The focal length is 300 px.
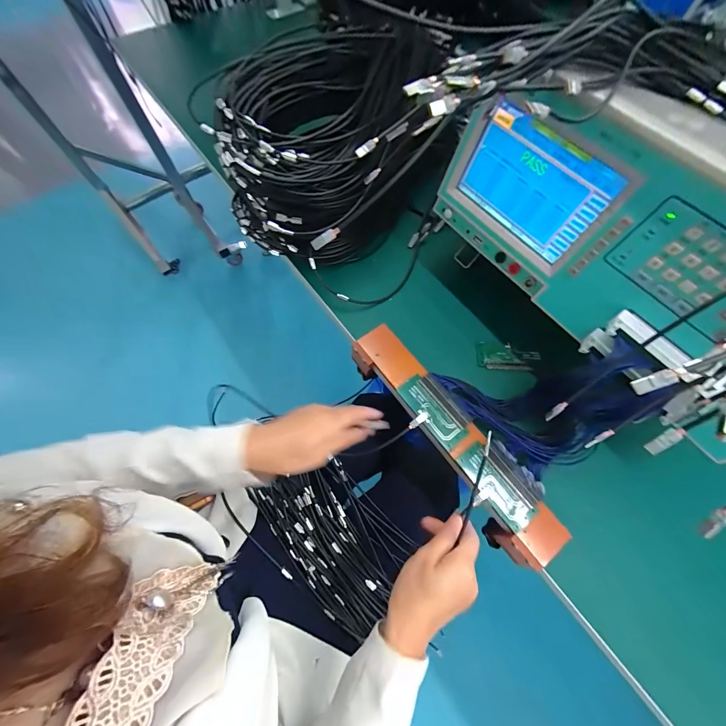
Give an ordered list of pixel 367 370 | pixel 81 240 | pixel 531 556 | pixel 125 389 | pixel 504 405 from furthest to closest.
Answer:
pixel 125 389, pixel 81 240, pixel 367 370, pixel 504 405, pixel 531 556

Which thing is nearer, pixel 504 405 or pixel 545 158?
pixel 545 158

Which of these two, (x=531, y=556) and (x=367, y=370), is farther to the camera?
(x=367, y=370)

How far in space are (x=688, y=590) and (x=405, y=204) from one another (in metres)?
0.659

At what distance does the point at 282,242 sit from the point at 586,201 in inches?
14.93

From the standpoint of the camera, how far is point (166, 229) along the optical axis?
59.16 inches

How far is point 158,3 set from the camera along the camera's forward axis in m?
1.415

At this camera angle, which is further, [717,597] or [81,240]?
[81,240]

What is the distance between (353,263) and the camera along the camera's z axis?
1.623ft

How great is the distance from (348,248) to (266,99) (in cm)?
21.0

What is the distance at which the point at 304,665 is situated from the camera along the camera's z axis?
333 millimetres

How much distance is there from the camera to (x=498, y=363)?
422 mm

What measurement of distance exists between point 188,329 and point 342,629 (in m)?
1.706

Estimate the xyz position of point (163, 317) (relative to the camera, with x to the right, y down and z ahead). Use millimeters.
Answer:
(-1109, -253, 1693)

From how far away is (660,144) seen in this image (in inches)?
8.97

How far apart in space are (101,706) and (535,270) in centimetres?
47.5

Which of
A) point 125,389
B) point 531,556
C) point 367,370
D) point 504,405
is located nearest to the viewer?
point 531,556

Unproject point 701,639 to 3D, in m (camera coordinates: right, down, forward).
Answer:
(0.393, 0.321, 0.354)

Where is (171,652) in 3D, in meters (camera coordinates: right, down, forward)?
(-0.111, 0.167, 0.176)

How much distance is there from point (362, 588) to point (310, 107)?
0.693 metres

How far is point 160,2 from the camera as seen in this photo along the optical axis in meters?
1.423

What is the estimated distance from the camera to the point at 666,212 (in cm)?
24.9

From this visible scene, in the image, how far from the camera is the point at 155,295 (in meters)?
1.651
